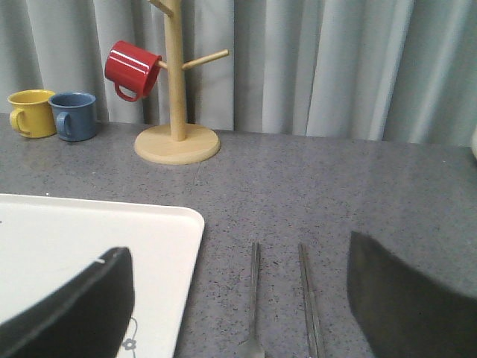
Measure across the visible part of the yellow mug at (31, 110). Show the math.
Actual size: about 9.2 cm
Opposite edges: (31, 89), (32, 137)
Apparent size = sqrt((32 - 31)^2 + (137 - 89)^2) = 48 px
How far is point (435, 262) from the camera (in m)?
0.423
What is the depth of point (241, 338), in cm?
32.9
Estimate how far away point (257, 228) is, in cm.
46.3
